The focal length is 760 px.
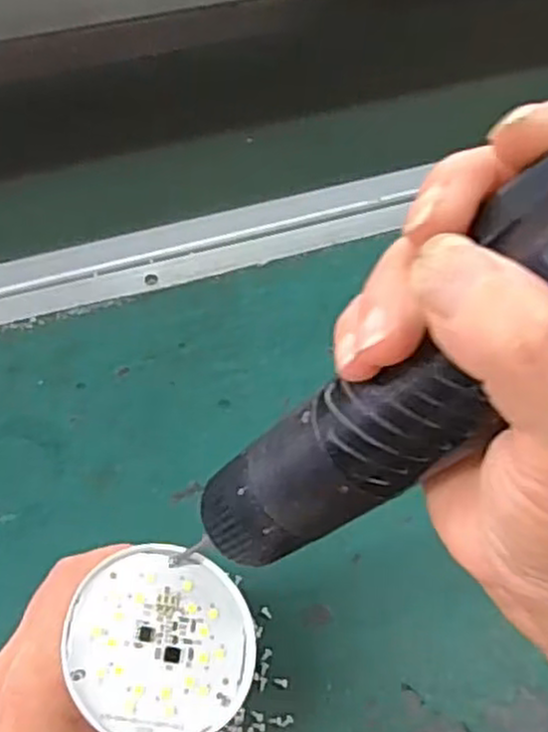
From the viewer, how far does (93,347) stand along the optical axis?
0.427 m

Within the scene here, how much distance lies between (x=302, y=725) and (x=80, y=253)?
0.291m

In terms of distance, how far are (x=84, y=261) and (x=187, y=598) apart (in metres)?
0.256

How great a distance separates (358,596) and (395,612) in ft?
0.060

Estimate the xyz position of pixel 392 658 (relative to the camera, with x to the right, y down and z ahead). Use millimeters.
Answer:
(54, 134, 339)

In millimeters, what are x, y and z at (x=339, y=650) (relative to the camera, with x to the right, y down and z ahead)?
(30, 131, 340)

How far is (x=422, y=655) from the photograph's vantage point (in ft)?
1.114

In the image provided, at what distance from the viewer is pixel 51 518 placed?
1.225 ft

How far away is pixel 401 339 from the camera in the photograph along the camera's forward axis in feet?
0.508

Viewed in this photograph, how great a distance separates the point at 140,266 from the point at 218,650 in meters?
0.264

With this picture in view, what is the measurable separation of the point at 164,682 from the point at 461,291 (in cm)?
17.7

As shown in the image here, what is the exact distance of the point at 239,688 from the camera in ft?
0.839

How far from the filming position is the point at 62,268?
0.454 m

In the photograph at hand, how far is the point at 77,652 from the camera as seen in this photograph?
0.238 metres

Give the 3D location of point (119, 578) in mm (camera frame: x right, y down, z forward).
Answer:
(-53, 73, 258)

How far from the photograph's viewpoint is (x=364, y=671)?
336 millimetres

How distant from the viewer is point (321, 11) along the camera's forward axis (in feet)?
2.056
